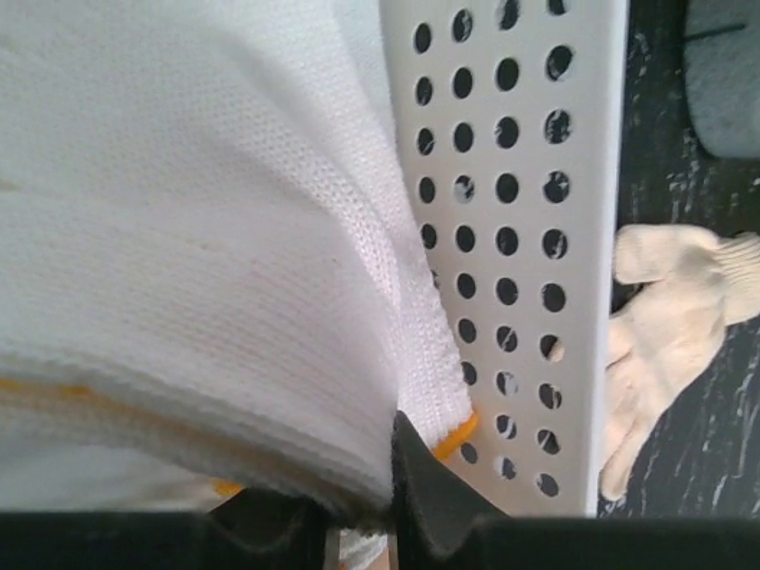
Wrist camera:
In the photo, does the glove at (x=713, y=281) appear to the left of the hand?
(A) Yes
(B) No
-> (B)
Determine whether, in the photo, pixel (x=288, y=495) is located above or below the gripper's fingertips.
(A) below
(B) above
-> (A)
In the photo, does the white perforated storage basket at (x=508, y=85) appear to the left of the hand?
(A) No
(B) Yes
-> (A)
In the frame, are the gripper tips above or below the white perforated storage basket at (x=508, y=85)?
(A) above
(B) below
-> (B)
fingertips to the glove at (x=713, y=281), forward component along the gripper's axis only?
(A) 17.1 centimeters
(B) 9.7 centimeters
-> (A)
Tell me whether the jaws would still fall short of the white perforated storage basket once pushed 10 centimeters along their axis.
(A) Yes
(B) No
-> (B)
